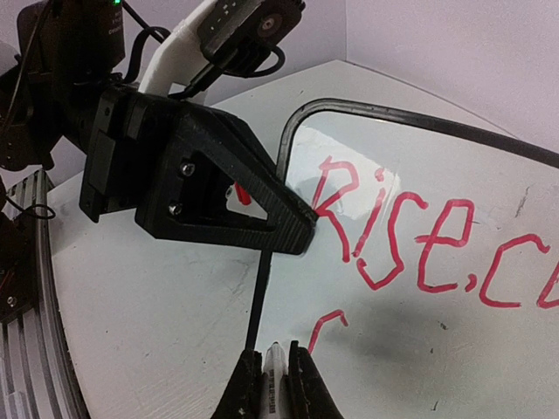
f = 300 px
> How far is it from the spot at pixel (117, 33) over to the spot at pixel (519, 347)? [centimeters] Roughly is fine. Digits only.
27
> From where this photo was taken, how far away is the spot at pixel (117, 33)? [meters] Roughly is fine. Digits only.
0.15
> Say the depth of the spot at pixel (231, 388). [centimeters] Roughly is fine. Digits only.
7
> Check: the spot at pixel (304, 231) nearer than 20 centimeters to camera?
Yes.
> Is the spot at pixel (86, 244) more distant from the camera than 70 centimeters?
No.
